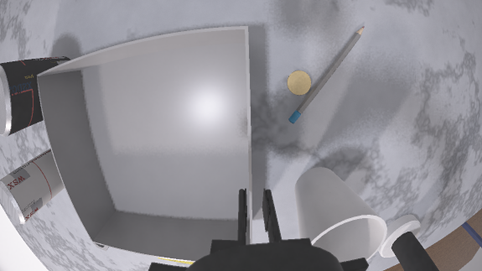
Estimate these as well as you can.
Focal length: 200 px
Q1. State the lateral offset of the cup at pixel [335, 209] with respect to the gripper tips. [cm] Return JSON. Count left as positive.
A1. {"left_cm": -6.3}

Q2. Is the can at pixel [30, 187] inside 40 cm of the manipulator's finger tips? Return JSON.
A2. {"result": true}

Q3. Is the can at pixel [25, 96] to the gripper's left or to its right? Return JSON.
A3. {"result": "left"}

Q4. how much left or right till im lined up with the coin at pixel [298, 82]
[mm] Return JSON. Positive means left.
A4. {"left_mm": -46}

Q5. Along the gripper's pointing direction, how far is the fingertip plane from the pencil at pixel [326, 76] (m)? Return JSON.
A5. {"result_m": 0.074}

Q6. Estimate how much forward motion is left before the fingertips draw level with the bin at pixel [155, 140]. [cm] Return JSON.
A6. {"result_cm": 8.5}

